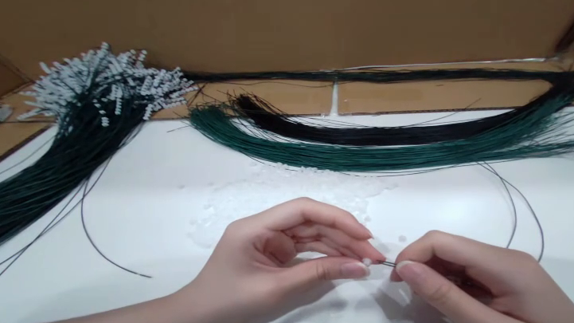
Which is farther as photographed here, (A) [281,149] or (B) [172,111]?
(B) [172,111]

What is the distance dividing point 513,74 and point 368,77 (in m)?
0.208

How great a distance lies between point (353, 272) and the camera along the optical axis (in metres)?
0.124

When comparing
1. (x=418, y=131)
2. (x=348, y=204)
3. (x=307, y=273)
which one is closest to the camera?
(x=307, y=273)

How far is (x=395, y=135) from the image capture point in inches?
11.31

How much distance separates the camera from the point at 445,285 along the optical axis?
0.103 meters

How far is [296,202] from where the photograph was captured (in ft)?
0.446

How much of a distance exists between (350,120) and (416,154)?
0.113 m

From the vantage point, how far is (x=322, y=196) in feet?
0.769

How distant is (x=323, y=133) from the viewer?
1.052 feet

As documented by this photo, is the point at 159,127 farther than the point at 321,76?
No

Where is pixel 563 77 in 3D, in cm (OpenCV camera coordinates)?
(38.0, -15.5, 32.8)

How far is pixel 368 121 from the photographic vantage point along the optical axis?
330 millimetres

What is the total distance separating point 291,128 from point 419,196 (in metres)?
0.194

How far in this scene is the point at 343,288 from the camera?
0.159m

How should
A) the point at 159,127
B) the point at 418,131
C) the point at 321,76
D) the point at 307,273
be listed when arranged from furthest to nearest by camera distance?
the point at 321,76, the point at 159,127, the point at 418,131, the point at 307,273

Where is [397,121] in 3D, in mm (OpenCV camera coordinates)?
(141, -67, 321)

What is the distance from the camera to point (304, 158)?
27.8 centimetres

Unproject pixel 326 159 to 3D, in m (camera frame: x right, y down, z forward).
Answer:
(0.044, -0.003, 0.273)

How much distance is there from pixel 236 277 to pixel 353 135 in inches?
9.51

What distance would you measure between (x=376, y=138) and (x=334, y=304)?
0.760 ft

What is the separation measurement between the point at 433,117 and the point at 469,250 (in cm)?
26.8
